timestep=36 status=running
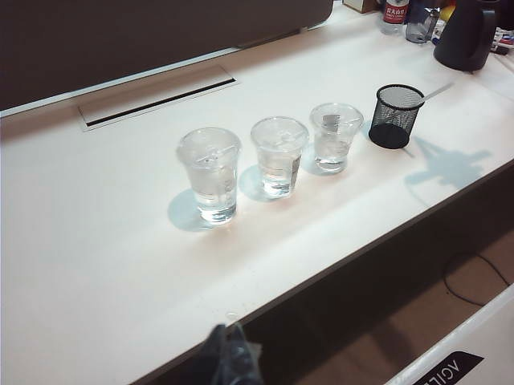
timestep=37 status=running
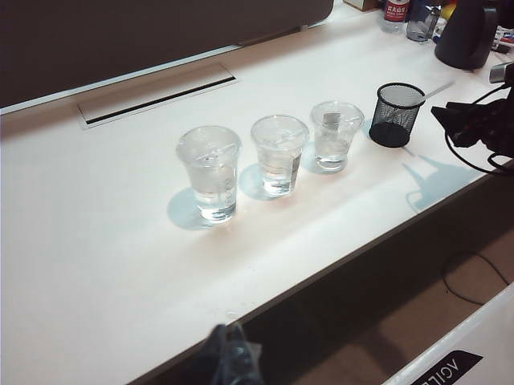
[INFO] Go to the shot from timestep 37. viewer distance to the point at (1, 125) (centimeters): 81
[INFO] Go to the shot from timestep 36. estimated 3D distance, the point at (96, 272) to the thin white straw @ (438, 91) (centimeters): 85
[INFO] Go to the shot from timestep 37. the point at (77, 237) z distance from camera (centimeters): 60
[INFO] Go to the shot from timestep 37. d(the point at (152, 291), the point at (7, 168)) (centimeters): 42
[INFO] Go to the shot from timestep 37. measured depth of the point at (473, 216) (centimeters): 179
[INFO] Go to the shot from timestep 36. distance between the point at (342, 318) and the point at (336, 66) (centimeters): 95
